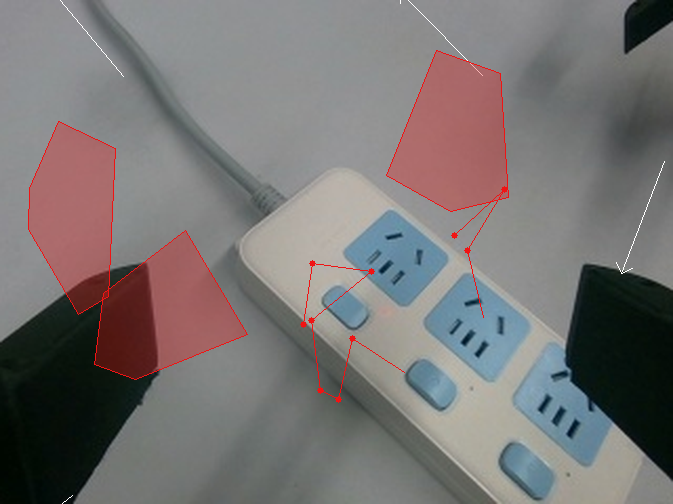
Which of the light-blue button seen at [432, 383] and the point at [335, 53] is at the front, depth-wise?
the light-blue button seen at [432, 383]
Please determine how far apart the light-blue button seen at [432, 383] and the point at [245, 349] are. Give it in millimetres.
approximately 77mm
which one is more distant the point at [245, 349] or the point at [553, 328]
the point at [553, 328]
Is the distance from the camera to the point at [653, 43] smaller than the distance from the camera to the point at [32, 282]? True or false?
false
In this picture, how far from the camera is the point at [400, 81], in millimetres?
approximately 290mm
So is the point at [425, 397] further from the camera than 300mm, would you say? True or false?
false
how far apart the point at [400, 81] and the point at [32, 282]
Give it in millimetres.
approximately 232mm
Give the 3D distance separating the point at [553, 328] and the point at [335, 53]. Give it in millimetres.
approximately 207mm
